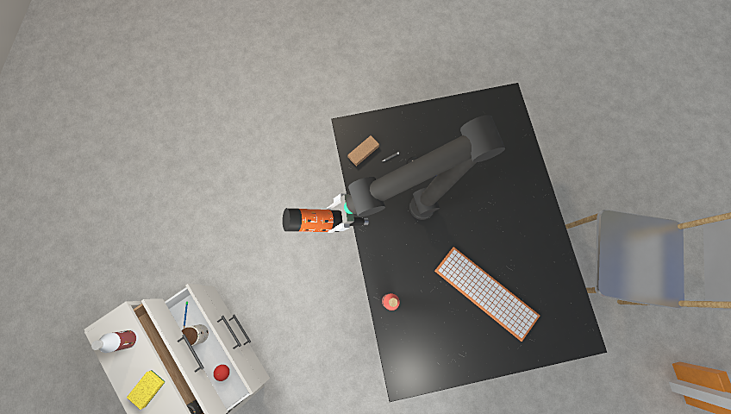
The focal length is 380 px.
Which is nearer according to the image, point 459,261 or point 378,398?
point 459,261

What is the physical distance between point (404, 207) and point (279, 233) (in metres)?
1.025

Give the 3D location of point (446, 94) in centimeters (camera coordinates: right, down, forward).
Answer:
(54.5, -76.0, 259.2)

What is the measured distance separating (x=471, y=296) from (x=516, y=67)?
181.2 centimetres

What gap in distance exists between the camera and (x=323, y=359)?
2.218m

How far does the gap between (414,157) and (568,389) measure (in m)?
1.657

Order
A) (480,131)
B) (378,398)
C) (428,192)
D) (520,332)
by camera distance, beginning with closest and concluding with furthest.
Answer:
(480,131), (428,192), (520,332), (378,398)

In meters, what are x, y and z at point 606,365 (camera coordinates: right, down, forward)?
(1.388, 0.911, 2.210)

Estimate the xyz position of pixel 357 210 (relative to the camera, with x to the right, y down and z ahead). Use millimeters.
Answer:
(-23, 11, 1072)

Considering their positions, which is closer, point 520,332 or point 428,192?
point 428,192

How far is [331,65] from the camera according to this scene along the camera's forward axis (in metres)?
2.642

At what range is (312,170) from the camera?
2.473 meters

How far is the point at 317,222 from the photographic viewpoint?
1254 mm

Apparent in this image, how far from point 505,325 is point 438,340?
0.900ft

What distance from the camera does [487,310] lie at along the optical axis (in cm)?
154.1

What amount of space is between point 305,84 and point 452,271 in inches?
66.62

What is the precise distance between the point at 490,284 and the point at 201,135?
2.016m

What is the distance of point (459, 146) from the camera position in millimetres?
959

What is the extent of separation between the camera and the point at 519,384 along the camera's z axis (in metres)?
2.188

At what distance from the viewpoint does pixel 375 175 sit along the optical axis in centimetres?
168.5

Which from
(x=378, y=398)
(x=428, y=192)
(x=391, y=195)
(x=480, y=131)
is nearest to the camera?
(x=480, y=131)

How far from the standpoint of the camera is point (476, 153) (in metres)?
0.937

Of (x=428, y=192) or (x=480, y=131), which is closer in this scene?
(x=480, y=131)
